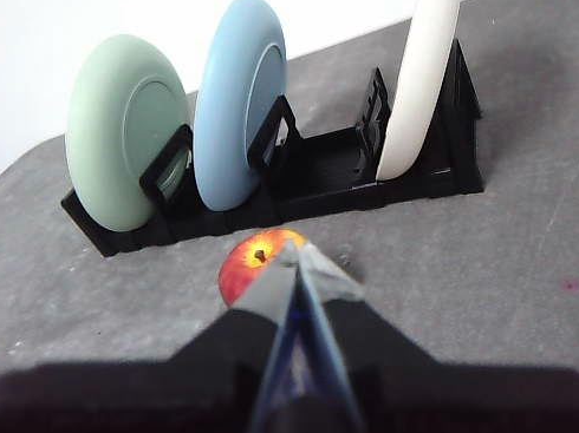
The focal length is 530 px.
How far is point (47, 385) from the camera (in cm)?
5.4
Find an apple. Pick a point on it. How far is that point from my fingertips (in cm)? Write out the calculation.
Where the fingertips would meet: at (298, 259), depth ≈ 13.4 cm
Apple: at (254, 253), depth ≈ 35.9 cm
Ahead = object depth - fingertip depth = 35.9 - 13.4 = 22.5 cm
Right of the fingertips ≈ -3.0 cm
Down from the fingertips ≈ 4.0 cm
Total distance = sqrt(ahead^2 + right^2 + down^2) = sqrt(22.5^2 + (-3.0)^2 + 4.0^2) = 23.0 cm
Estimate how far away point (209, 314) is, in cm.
42.6
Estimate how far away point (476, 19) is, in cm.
66.5
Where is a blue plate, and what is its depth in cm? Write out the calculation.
Position in the image: (246, 66)
Opposite edges: (211, 209), (264, 2)
Span in the image = sqrt((264 - 211)^2 + (209 - 2)^2) = 214 px
Real span ≈ 18.1 cm
Distance from the camera = focal length * real span / span in the image = 530 * 18.1 / 214 = 44.8 cm
